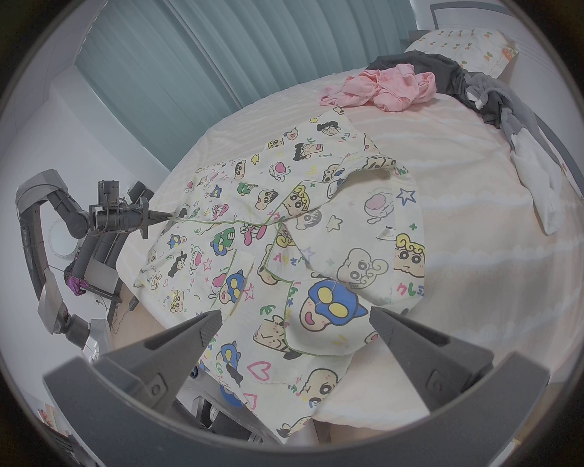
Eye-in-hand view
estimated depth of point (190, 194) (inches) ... 17.2
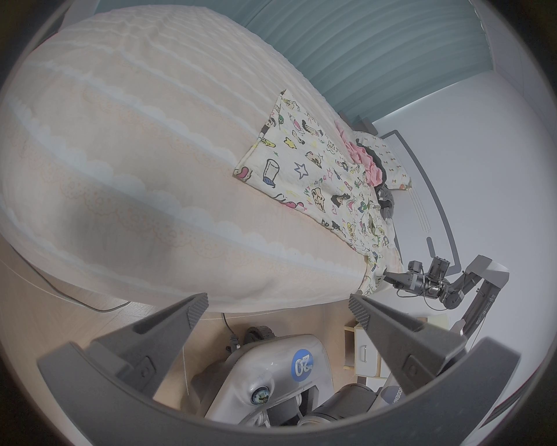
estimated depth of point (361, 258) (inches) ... 13.3
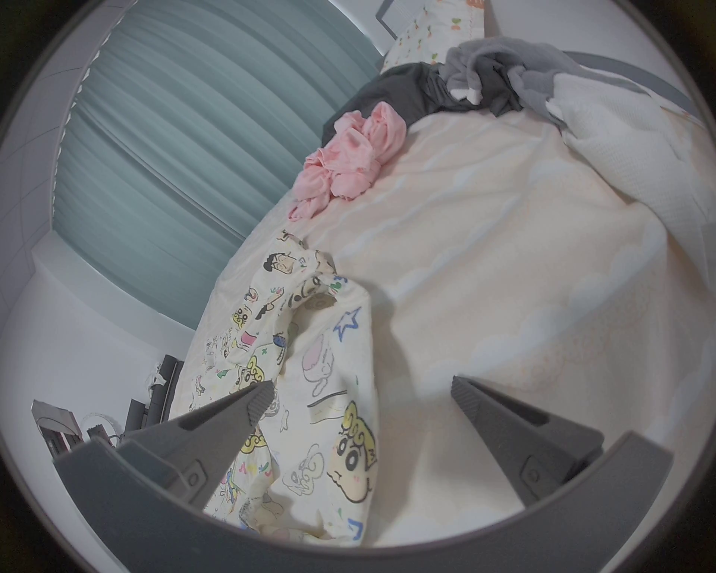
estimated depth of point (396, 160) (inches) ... 10.8
